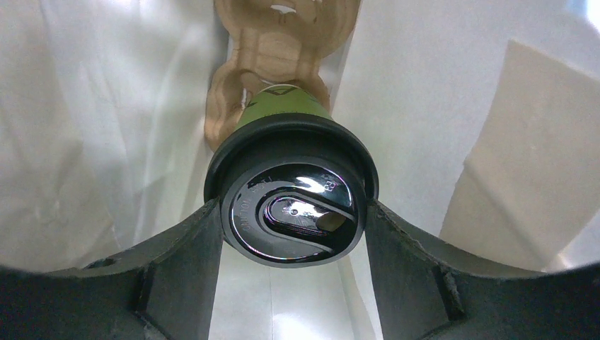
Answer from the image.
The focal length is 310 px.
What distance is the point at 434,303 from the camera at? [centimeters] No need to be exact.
7
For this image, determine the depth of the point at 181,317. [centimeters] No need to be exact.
9
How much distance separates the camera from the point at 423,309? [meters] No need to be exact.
0.08
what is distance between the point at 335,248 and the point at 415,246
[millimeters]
64
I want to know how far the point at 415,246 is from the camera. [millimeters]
87
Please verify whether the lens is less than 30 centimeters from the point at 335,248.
yes
